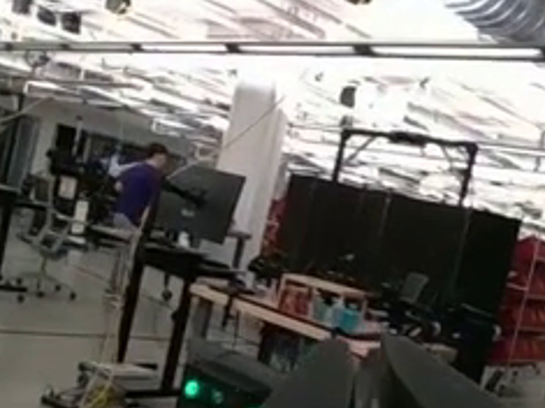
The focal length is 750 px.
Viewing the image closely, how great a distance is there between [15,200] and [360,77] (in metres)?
2.741

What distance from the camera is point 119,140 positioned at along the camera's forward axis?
5.733 m

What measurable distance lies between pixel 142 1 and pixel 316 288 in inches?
117.76

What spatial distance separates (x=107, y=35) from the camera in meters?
5.715

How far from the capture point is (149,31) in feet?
18.808

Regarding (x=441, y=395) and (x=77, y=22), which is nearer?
(x=441, y=395)

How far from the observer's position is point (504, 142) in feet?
17.449

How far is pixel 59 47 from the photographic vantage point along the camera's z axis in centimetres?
570.0

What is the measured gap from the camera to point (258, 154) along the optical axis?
5504mm

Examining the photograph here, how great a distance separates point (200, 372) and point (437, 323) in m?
1.163

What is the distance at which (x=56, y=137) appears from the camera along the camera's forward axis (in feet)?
18.834

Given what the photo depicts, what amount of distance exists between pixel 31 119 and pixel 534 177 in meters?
3.735

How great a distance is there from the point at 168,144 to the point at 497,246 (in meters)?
2.595

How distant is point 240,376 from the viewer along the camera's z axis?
357.6 cm

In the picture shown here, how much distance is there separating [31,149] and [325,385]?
5943 millimetres

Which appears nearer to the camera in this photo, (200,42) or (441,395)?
(441,395)

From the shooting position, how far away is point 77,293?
639.3cm

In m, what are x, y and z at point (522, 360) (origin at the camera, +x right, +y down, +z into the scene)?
(1.768, 1.105, 5.198)

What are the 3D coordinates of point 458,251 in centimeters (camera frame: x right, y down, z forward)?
(108.8, 28.2, 437.4)

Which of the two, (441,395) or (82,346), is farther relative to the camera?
(82,346)

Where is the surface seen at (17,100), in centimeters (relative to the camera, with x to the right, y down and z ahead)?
(-192.3, -77.1, 575.9)
